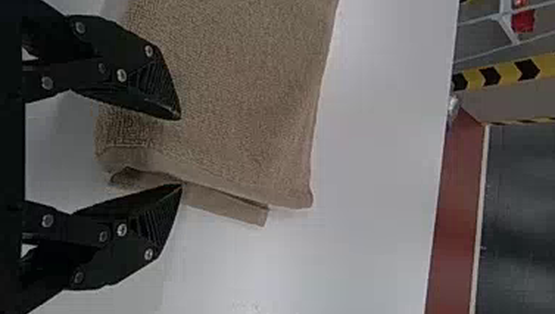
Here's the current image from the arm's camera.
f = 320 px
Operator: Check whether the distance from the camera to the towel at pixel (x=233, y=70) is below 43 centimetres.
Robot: yes
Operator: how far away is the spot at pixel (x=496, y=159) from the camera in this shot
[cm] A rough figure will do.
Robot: 281 centimetres
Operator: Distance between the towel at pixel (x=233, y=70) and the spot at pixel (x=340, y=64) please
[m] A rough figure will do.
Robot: 0.13 metres
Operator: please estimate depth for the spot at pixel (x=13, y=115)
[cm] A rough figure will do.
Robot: 11 centimetres
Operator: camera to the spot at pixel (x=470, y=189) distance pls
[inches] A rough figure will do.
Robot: 97 inches
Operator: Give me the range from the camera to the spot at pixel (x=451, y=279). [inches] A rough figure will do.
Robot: 87 inches
